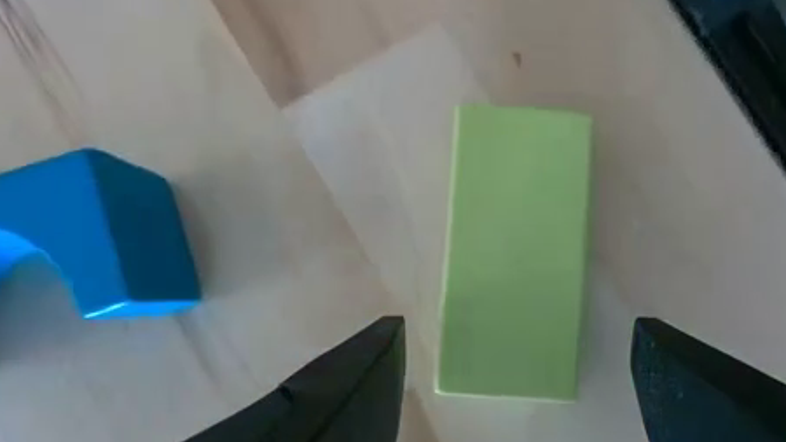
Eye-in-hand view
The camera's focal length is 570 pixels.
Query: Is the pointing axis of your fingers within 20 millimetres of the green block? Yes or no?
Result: Yes.
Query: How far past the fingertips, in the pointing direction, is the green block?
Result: 8 millimetres.
